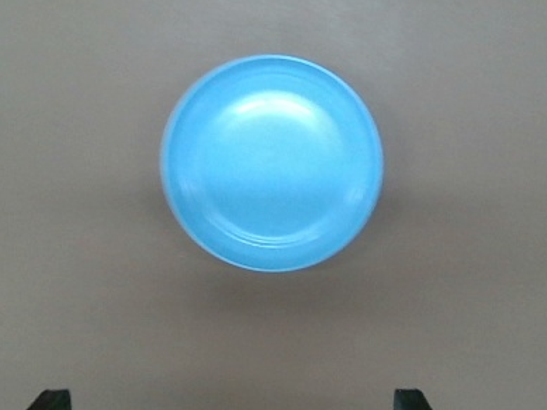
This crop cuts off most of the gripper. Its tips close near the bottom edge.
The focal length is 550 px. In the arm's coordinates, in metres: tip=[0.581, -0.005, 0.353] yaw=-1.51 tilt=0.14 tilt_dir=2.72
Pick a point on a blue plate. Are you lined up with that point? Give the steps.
Blue plate: at (272, 155)
Spot straight below the gripper: (282, 181)
Offset right in the image ≈ -0.011 m
Offset up in the image ≈ 0.025 m
Image right, in the arm's axes = (cos(yaw), sin(yaw)) = (cos(-1.51), sin(-1.51)) = (0.061, -0.998)
Image up, in the arm's axes = (-sin(yaw), cos(yaw)) = (0.998, 0.061)
Move = offset right * image right + offset up * image up = -0.011 * (0.061, -0.998) + 0.025 * (0.998, 0.061) = (0.024, 0.013) m
Goal = tip + move = (0.581, -0.005) + (0.024, 0.013) = (0.605, 0.008) m
Distance to move = sqrt(0.024^2 + 0.013^2) = 0.027 m
Lined up (within 0.02 m)? 0.027 >= 0.02, so no
